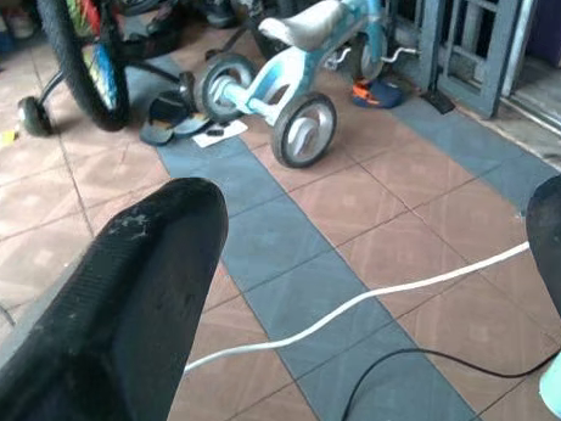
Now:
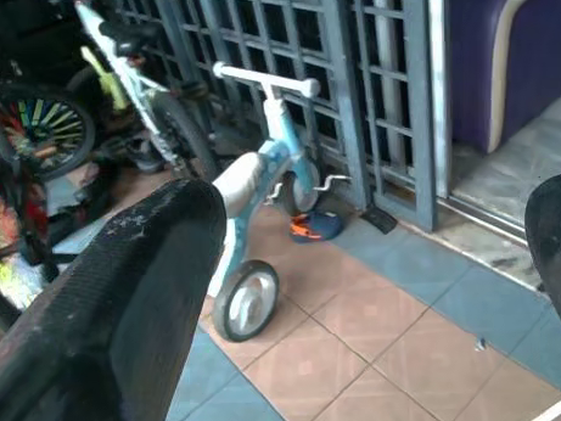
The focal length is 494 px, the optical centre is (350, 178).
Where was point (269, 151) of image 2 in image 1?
[350, 3]
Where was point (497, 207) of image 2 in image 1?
[557, 111]
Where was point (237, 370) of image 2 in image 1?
[283, 191]
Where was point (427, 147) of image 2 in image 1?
[510, 23]
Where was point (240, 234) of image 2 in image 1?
[308, 71]
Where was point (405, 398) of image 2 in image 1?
[440, 241]
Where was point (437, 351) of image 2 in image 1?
[477, 211]
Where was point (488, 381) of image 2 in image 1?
[523, 243]
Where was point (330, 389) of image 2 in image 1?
[369, 221]
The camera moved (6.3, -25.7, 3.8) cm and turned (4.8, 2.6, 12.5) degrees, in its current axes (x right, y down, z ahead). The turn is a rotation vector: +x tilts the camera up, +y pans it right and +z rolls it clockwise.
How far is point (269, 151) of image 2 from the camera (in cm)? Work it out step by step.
In image 1: (350, 3)
Lens distortion: small
With the camera's turn undone = (350, 3) rotated by (-4.8, -2.6, -12.5) degrees = (295, 54)
Disparity in y = 54 - 151 = -97 px
Pixels from centre = 54 - 178 = -124 px
Depth = (focal length × move down - pixels from centre × move ahead) / disparity = (494 × (-25.7) - (-124) × 3.8) / (-97) = (-12695.8 - (-471.2)) / (-97) = -12224.6 / (-97) = 126.0 cm
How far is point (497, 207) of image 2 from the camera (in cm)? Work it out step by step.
In image 1: (557, 111)
Lens distortion: small
With the camera's turn undone = (557, 111) rotated by (-4.8, -2.6, -12.5) degrees = (515, 114)
Disparity in y = 114 - 207 = -93 px
Pixels from centre = 114 - 178 = -64 px
Depth = (focal length × move down - pixels from centre × move ahead) / disparity = (494 × (-25.7) - (-64) × 3.8) / (-93) = (-12695.8 - (-243.2)) / (-93) = -12452.6 / (-93) = 133.9 cm
